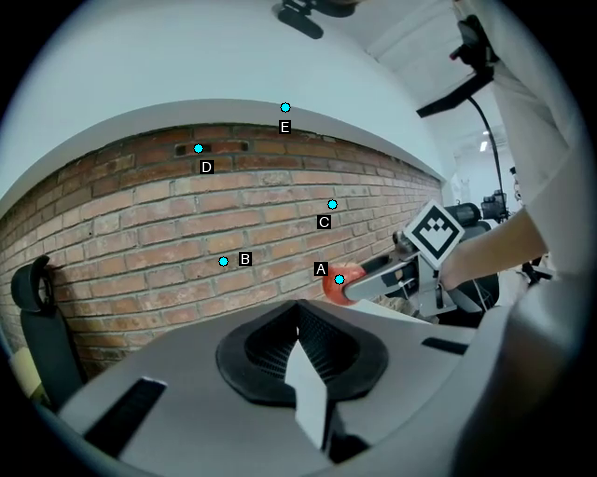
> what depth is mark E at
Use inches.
12.0
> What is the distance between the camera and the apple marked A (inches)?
8.2
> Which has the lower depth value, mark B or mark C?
mark B
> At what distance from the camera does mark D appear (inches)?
12.6
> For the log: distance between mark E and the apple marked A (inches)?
17.5
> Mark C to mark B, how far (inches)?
17.0
